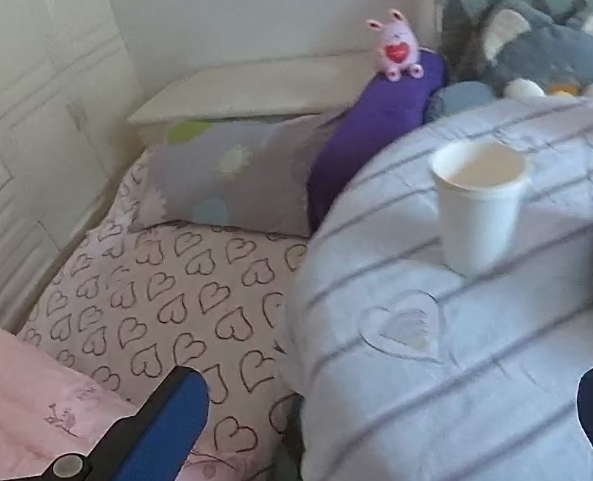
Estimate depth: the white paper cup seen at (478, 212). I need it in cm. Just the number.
29.1
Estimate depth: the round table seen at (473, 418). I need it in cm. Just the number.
25.3
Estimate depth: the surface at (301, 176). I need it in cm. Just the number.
106.9
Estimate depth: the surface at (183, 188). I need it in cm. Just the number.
124.2
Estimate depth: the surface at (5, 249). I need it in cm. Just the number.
148.2
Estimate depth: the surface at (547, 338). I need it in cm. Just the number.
27.7
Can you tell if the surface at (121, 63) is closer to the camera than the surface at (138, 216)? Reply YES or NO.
NO
